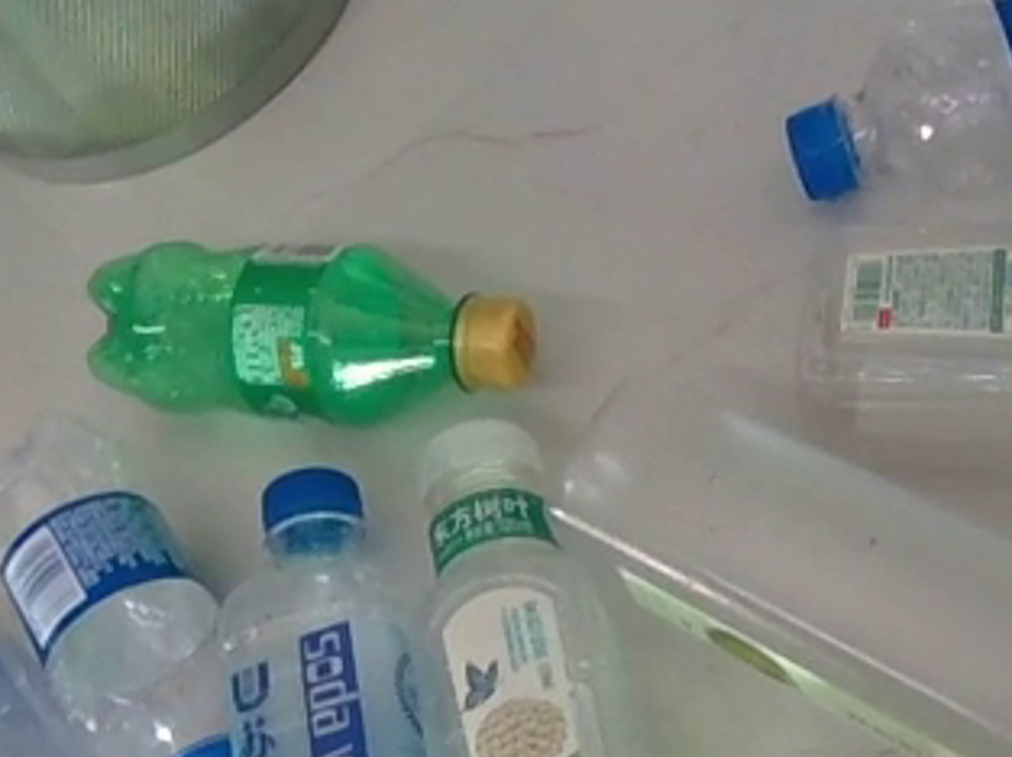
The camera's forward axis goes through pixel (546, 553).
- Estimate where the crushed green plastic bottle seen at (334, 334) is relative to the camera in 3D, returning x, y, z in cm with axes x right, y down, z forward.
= [-6.8, -7.0, 40.8]
